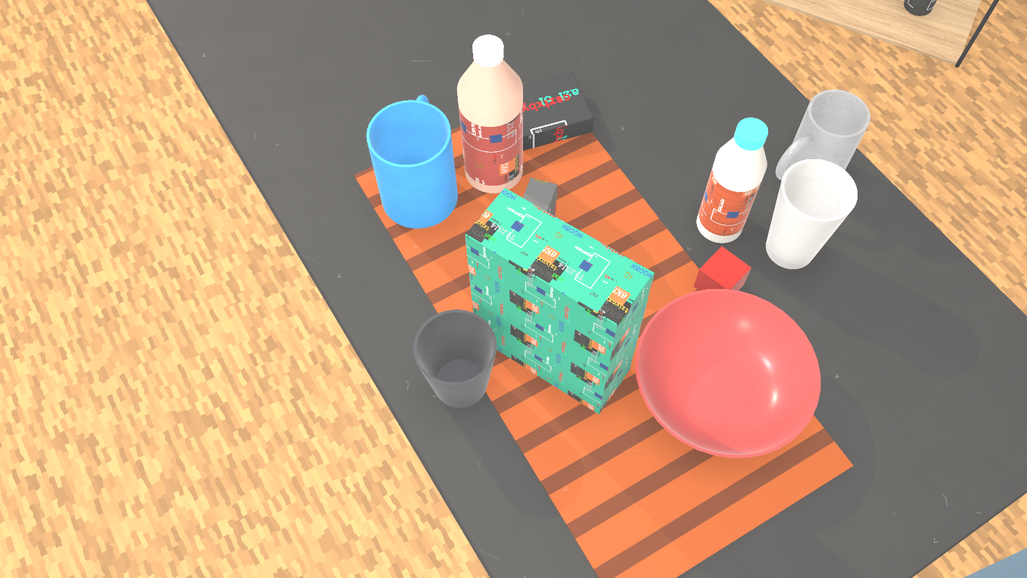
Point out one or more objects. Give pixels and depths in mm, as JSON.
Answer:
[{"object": "box", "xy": [556, 298], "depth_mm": 762}, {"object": "cup", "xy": [813, 199], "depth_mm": 962}]

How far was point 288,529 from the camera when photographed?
1.715 meters

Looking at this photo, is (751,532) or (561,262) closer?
(561,262)

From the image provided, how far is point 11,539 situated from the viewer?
1.712m

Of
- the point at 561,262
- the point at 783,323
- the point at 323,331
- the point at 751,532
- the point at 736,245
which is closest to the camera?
the point at 561,262

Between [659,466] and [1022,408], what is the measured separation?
37.2 cm

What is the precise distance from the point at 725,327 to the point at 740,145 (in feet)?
0.616

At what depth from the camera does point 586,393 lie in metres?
0.885

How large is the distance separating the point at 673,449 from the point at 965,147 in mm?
1607

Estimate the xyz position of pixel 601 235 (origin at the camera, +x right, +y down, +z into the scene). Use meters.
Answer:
(0.097, -0.060, 1.010)

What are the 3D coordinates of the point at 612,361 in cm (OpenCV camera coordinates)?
(8.8, 6.5, 80.7)

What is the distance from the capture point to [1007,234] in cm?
201.3

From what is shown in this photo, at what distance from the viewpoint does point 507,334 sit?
89.3 centimetres

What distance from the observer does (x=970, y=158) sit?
6.930 feet

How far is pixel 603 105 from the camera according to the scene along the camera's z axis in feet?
3.609

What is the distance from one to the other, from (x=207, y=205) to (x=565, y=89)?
1252 mm

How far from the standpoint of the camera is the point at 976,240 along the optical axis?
6.582ft

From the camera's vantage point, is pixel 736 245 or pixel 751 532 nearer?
pixel 751 532
